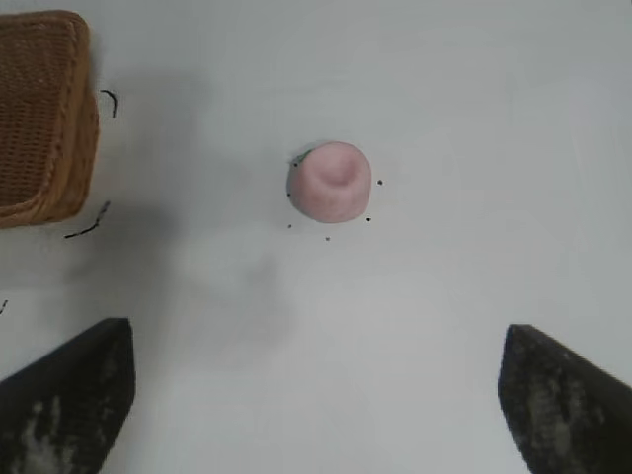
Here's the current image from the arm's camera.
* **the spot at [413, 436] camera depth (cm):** 36.5
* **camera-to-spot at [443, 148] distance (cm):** 43.4
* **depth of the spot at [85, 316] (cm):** 41.6
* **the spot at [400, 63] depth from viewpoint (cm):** 46.6
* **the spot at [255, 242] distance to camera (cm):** 42.2
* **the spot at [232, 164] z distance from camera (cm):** 44.8
